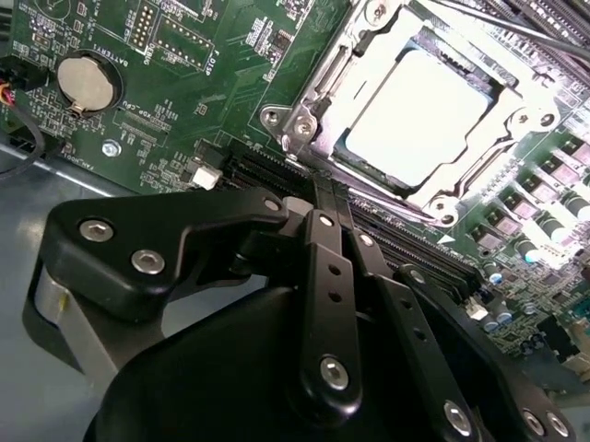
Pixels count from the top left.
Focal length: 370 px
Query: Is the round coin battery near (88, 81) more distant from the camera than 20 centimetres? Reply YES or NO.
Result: NO
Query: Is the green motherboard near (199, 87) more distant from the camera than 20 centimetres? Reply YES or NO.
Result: NO
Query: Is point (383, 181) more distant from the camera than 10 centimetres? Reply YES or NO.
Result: YES
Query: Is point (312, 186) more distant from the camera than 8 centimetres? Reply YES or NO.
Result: YES
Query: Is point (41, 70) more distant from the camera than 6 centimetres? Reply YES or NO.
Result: YES
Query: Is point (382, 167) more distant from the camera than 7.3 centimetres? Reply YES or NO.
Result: YES
